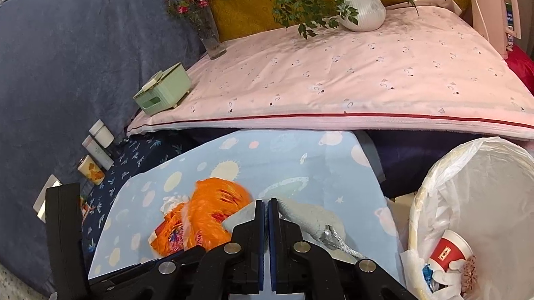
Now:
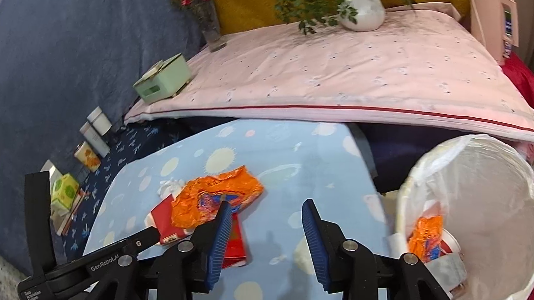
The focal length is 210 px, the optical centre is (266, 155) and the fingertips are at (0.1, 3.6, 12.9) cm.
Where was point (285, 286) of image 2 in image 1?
out of view
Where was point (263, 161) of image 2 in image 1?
[269, 175]
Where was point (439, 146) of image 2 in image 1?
[451, 152]
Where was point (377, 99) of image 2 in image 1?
[385, 104]
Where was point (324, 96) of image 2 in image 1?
[329, 103]
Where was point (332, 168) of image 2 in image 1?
[341, 180]
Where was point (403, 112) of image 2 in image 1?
[412, 117]
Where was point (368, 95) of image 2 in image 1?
[375, 100]
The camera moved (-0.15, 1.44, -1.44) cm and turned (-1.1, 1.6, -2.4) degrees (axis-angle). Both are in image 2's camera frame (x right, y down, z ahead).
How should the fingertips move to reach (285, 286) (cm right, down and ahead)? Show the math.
Match in image 1: out of view, so can't triangulate
Estimated depth ≈ 19.0 cm
Right of the camera ≈ 2.0 cm
Down from the camera ≈ 13.9 cm
From the fingertips = (right, down, depth) − fingertips = (2.0, 13.9, 19.0) − (0.1, 3.6, 12.9) = (1.9, 10.3, 6.1) cm
Between the fingers? no
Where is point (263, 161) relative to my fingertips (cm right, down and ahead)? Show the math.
Match in image 1: (269, 175)
Lens distortion: small
With the camera's turn undone = (269, 175) rotated by (1.1, -1.6, 2.4) degrees = (262, 171)
Parallax in y = 171 − 161 = 10 px
Pixels from centre = 171 − 155 = 16 px
Depth = (focal length × move down − pixels from centre × move ahead) ÷ parallax = (210 × 1.44 − 16 × (-1.44)) ÷ 10 = (302.4 − (-23.04)) ÷ 10 = 325.44 ÷ 10 = 32.5 cm
Right of the camera ≈ -0.4 cm
Down from the camera ≈ 1.1 cm
From the fingertips = (right, down, depth) − fingertips = (-0.4, 1.1, 32.5) − (0.1, 3.6, 12.9) = (-0.5, -2.5, 19.6) cm
Between the fingers? no
